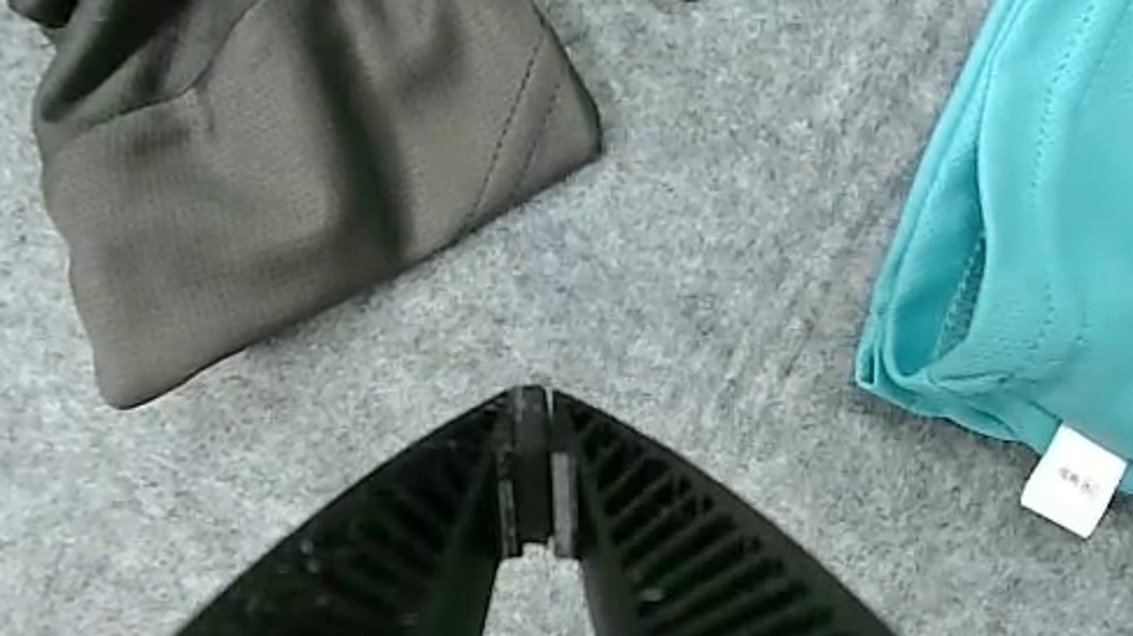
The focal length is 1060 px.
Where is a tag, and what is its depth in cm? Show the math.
Position in the image: (1075, 476)
Endpoints: (1051, 520), (1097, 444)
Span in the image = √((1097 − 1051)² + (520 − 444)²) = 89 px
Actual span ≈ 1.6 cm
Distance from the camera = focal length × actual span ÷ span in the image = 1060 × 1.6 ÷ 89 = 19.1 cm
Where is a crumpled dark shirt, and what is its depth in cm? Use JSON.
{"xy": [269, 45], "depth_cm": 17.9}
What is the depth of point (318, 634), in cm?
9.1
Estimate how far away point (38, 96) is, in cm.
17.9
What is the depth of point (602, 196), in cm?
20.3
